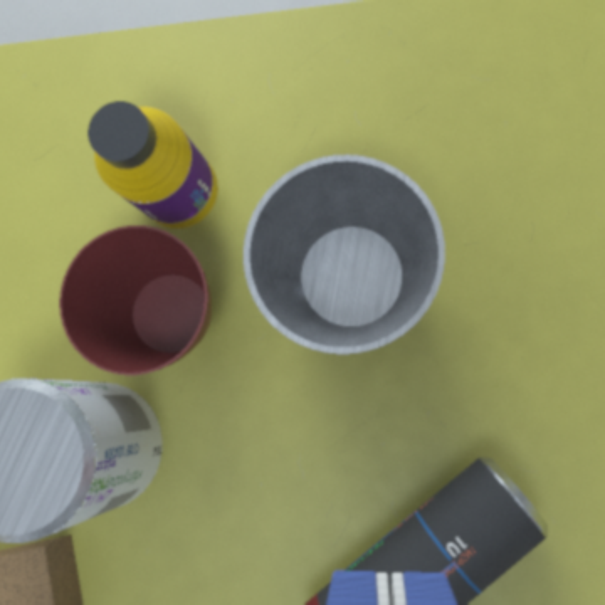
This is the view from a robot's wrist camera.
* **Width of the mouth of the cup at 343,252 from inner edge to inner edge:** 9 cm
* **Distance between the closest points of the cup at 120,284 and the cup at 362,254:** 2 cm
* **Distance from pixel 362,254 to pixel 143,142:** 15 cm
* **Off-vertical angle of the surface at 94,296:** 12°
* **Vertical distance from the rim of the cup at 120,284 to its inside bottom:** 7 cm
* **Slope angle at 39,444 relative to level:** 0°
